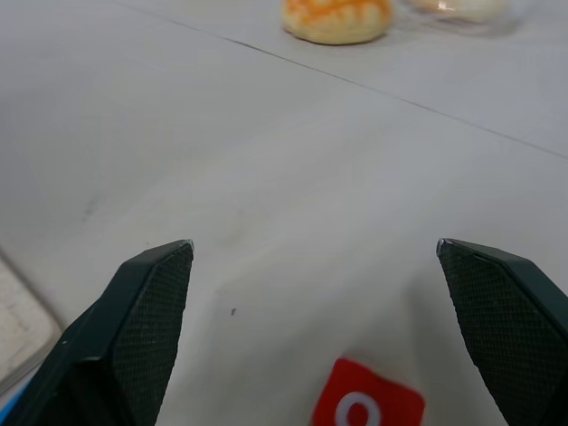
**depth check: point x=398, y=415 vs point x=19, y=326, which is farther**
point x=19, y=326

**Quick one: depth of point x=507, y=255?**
about 8 centimetres

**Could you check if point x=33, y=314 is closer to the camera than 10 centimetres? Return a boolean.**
false

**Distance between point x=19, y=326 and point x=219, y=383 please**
about 8 centimetres

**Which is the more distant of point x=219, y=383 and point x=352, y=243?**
point x=352, y=243

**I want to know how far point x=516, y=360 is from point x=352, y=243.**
about 8 centimetres

